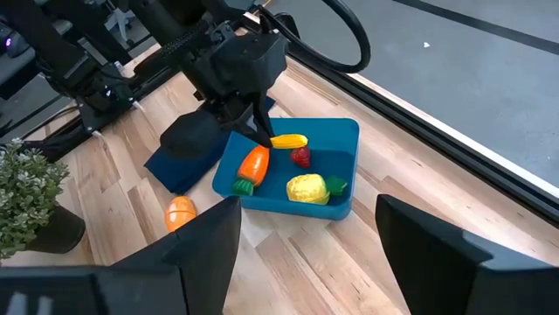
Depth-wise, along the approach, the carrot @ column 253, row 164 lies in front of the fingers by 12 in.
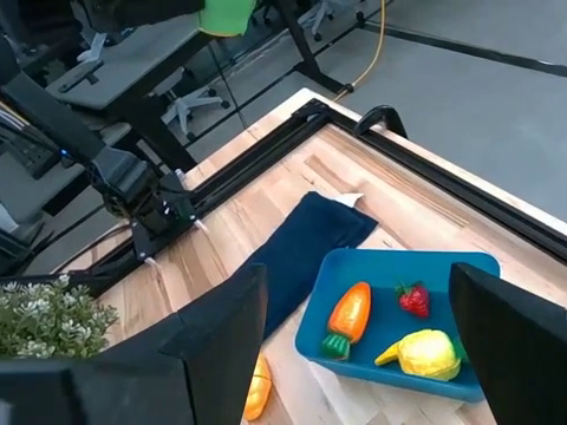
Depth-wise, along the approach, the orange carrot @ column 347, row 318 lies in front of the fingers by 10 in.
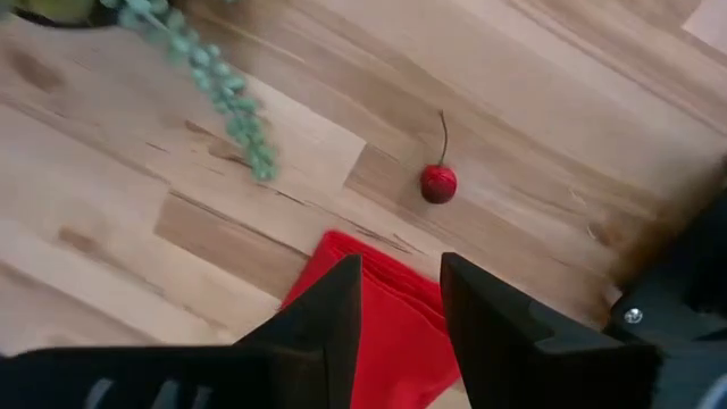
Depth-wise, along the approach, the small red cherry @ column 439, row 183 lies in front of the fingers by 4 in.
